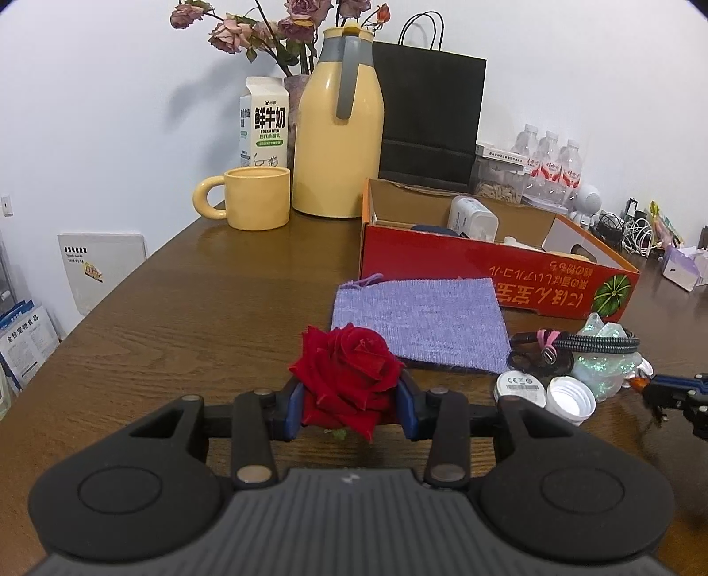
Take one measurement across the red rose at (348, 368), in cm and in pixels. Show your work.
Actual span ≈ 4.4 cm
Endpoints: (334, 429), (359, 327)
Span in the image = √((359 − 334)² + (429 − 327)²) = 105 px
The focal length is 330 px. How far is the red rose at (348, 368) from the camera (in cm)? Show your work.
Depth = focal length × actual span ÷ span in the image = 330 × 4.4 ÷ 105 = 13.8 cm
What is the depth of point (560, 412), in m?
0.18
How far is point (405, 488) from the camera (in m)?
0.06
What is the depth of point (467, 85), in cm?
50.2
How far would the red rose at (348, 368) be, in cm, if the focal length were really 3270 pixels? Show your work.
Depth = focal length × actual span ÷ span in the image = 3270 × 4.4 ÷ 105 = 137.0 cm
